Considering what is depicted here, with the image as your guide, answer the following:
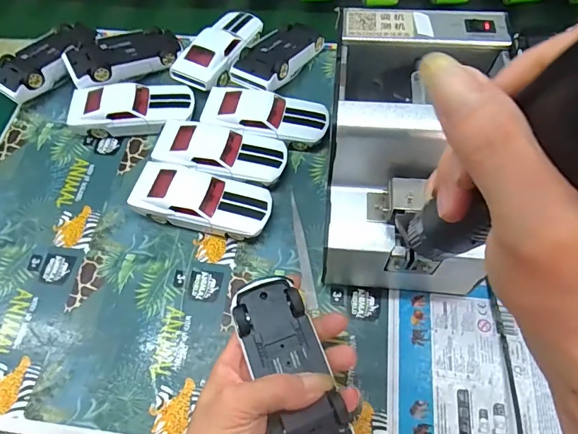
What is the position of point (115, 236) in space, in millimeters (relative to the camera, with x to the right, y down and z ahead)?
(-165, 19, 400)

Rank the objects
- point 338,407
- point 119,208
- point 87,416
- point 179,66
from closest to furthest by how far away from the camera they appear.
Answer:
point 338,407
point 87,416
point 119,208
point 179,66

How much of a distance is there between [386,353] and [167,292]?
195mm

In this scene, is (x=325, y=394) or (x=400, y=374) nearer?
(x=325, y=394)

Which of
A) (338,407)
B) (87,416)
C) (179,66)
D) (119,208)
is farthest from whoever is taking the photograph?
(179,66)

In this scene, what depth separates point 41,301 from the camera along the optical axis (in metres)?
0.372

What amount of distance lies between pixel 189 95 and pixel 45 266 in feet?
0.727

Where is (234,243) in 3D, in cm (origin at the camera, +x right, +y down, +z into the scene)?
(-5.1, 2.5, 39.2)

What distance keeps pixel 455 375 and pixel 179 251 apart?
0.844 feet

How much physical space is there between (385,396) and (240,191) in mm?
214

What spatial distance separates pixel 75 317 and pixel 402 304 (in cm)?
28.4

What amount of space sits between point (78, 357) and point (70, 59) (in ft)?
1.033

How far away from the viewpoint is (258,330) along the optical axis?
0.294 m

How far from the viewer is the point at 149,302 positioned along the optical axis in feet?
1.210

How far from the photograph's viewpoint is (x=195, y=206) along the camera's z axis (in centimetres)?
37.4

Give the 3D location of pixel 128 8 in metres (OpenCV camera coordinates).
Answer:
(-0.223, -0.289, 0.584)

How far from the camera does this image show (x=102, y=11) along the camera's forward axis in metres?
0.586

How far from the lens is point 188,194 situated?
0.379 meters

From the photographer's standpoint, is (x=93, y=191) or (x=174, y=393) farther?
(x=93, y=191)

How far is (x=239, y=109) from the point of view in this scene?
426 mm

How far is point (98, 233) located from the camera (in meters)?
0.403

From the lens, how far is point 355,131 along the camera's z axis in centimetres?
27.8

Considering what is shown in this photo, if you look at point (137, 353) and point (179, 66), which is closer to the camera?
point (137, 353)
